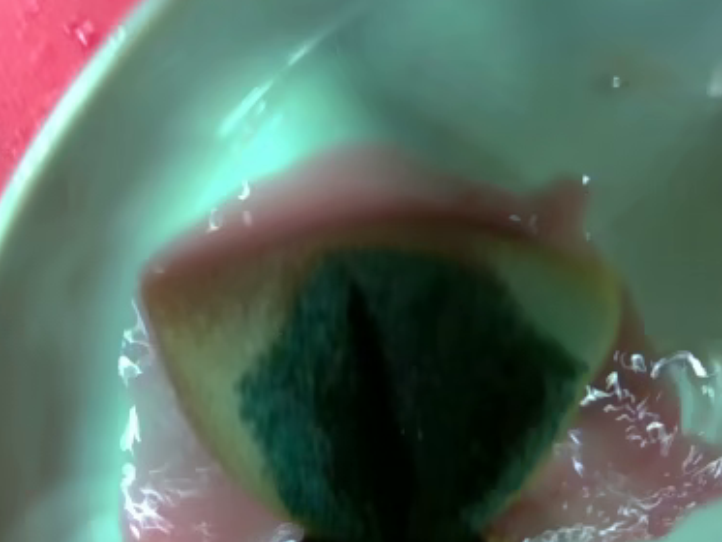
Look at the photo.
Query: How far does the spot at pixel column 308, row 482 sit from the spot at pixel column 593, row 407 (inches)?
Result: The Euclidean distance from the spot at pixel column 593, row 407 to the spot at pixel column 308, row 482 measures 1.8 inches.
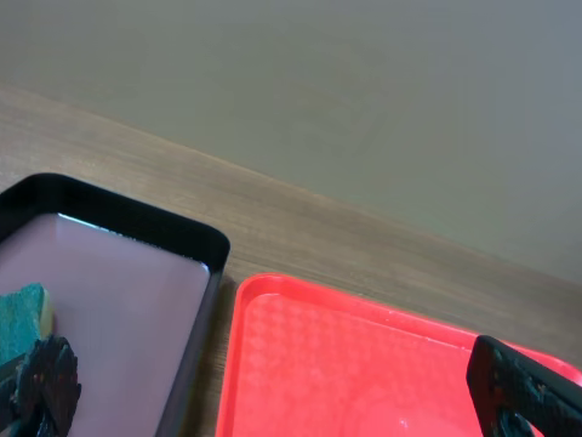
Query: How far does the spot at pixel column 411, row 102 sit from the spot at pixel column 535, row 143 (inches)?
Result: The Euclidean distance from the spot at pixel column 535, row 143 to the spot at pixel column 411, row 102 measures 7.8 inches.
